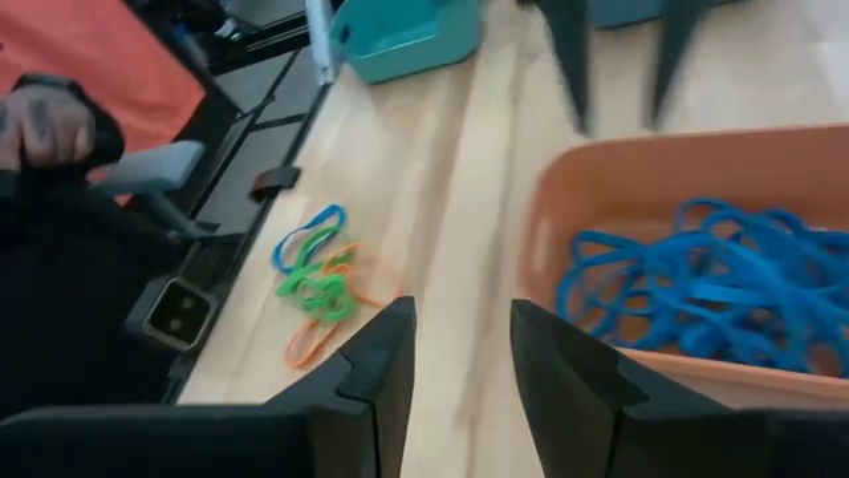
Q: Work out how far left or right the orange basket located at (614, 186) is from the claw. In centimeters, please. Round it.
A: right 9
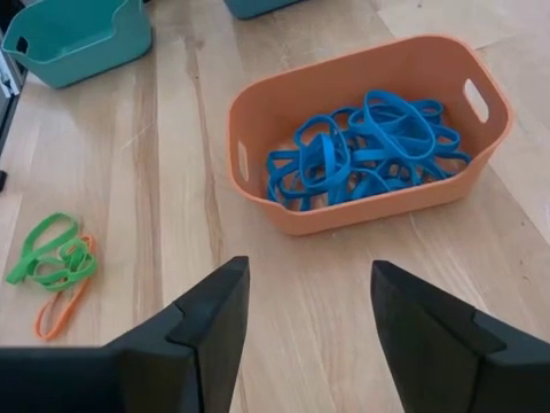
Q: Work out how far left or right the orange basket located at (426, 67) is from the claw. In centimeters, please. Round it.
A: right 9
